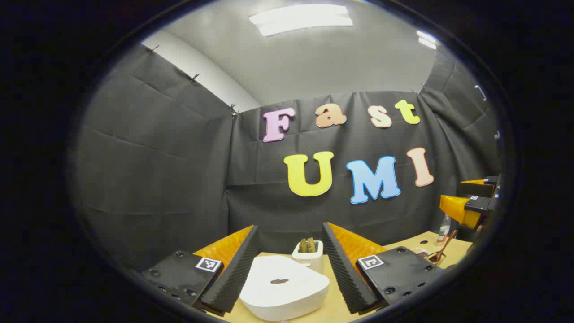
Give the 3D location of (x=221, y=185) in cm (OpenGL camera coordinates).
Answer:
(-55.9, -21.7, -110.3)

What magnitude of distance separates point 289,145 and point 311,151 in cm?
19.1

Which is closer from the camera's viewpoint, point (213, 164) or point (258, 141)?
point (213, 164)

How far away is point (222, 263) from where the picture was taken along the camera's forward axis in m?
0.064

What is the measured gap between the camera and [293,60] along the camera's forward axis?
6.185ft

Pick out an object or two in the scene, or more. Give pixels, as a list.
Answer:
- wooden table (334, 309)

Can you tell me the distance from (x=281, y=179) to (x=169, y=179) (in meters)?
0.765

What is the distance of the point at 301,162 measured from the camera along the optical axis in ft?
3.278

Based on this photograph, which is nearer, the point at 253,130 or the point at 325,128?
the point at 325,128

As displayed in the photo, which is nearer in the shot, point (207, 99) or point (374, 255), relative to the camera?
point (374, 255)

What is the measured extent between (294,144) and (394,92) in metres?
1.094

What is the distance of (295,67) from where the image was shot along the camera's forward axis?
2.037 metres

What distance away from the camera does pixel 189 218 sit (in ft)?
2.345

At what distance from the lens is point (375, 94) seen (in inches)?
37.28

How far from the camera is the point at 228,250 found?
8.6 centimetres

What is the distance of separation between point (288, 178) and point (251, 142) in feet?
1.731

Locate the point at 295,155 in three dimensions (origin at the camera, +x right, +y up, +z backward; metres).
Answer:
(0.056, 0.061, -1.033)

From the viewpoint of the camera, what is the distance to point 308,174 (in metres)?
0.959
